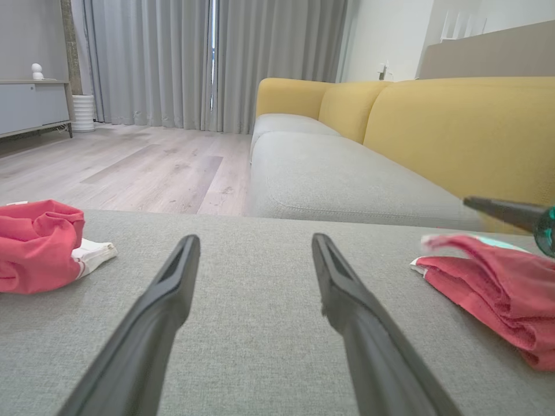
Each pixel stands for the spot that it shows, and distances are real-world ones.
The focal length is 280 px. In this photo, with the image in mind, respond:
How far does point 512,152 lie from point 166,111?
358.6cm

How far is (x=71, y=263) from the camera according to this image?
235 mm

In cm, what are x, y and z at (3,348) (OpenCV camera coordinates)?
(-21.0, 10.7, 18.7)

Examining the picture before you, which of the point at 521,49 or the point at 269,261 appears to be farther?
the point at 521,49

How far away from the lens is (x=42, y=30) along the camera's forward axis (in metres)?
2.44

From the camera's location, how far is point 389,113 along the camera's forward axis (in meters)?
1.41

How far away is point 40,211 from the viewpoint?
247 millimetres

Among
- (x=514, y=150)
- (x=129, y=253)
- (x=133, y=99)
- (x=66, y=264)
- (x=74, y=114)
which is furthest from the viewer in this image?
(x=133, y=99)

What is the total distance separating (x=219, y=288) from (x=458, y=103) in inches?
39.69

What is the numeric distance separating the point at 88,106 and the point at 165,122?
96.5 centimetres

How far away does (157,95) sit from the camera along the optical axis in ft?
11.26

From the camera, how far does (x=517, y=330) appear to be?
233mm

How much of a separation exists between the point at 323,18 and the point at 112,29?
2.42 meters

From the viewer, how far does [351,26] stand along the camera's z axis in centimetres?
312.7

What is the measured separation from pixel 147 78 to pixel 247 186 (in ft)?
8.38

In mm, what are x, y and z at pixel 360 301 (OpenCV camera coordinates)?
(21, 24, 73)

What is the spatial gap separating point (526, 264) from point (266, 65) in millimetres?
3615

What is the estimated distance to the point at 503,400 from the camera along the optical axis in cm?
20.5

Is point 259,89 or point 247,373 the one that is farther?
point 259,89

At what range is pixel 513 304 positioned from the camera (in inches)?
9.07

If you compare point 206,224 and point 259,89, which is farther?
point 259,89

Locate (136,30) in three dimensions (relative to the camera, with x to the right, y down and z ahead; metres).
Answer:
(-1.620, -2.050, 3.162)

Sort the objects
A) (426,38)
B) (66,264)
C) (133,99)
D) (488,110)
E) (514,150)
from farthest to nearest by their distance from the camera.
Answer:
(133,99) → (426,38) → (488,110) → (514,150) → (66,264)
